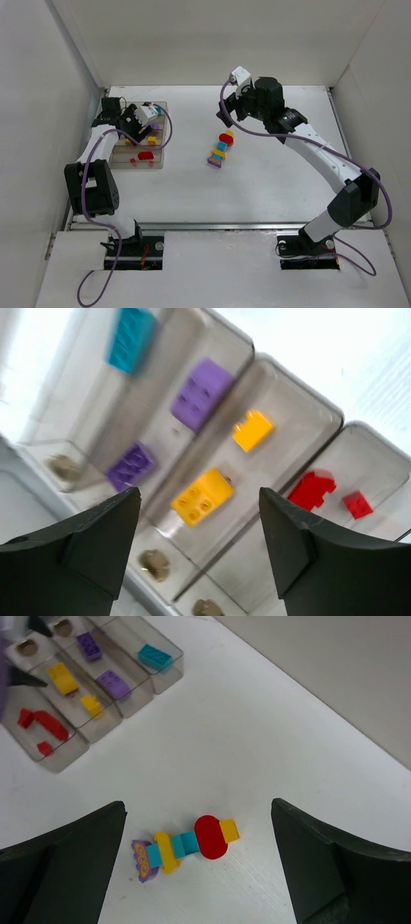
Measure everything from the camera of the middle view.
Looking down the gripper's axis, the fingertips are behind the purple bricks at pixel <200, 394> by 9.8cm.
